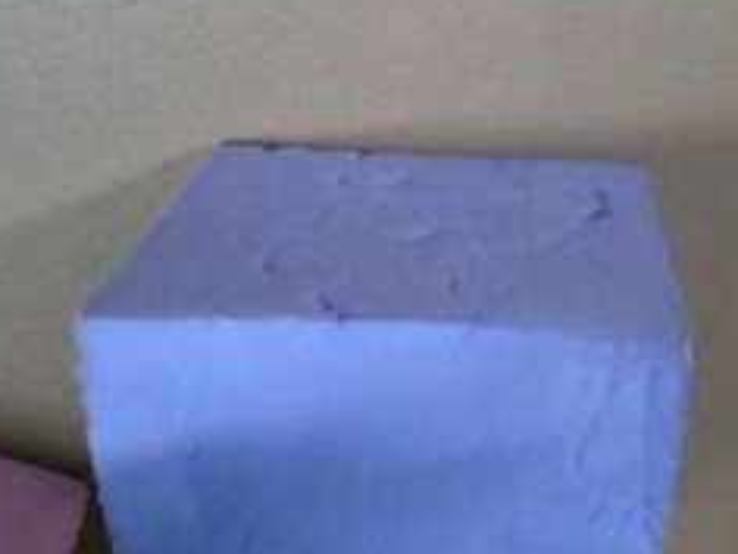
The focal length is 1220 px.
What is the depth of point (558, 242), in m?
0.14
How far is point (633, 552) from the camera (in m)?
0.13
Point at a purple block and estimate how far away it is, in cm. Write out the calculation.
Pixel: (389, 380)
Edge pixels: (96, 462), (674, 483)
Apparent span = √((674 - 96)² + (483 - 462)²) = 578 px
Physical span ≈ 6.0 cm
Depth = focal length · physical span / apparent span = 1220 · 6.0 / 578 = 12.7 cm
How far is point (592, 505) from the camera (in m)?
0.12
